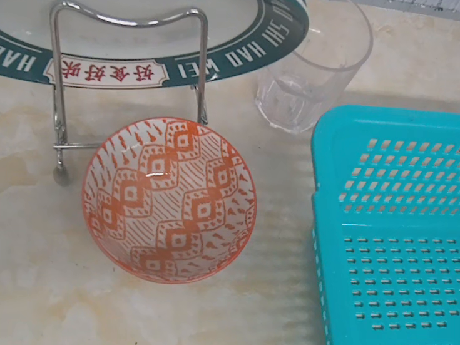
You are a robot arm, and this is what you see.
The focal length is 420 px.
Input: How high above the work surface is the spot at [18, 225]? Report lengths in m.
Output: 0.000 m
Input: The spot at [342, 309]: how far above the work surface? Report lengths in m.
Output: 0.103 m
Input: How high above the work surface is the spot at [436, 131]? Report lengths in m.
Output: 0.099 m
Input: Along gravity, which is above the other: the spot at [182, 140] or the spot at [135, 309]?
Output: the spot at [182, 140]
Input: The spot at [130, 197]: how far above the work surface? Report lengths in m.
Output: 0.016 m
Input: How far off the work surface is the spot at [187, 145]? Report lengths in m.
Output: 0.038 m
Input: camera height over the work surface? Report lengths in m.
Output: 0.313 m
